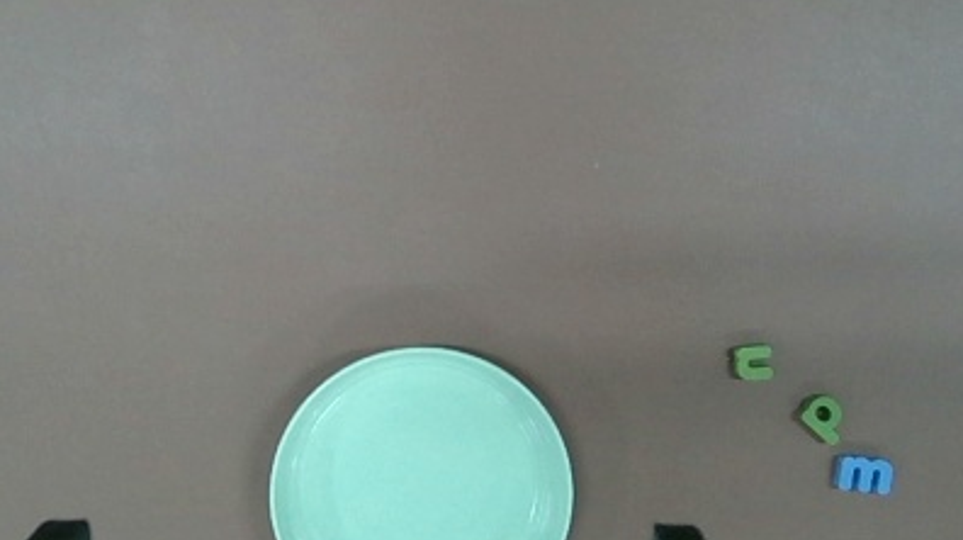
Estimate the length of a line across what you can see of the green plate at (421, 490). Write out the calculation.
Actual size ≈ 20.2 cm
Edge pixels: (268, 496), (575, 496)
Size in the image = 575 − 268 = 307 px
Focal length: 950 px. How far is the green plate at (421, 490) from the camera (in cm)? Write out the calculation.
Distance = focal length × actual size / size in the image = 950 × 20.2 / 307 = 62.5 cm
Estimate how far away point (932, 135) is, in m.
0.639
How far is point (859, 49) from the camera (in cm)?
63.4
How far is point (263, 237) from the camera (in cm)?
63.2
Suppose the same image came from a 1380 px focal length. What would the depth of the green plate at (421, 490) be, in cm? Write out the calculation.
Distance = focal length × actual size / size in the image = 1380 × 20.2 / 307 = 90.8 cm
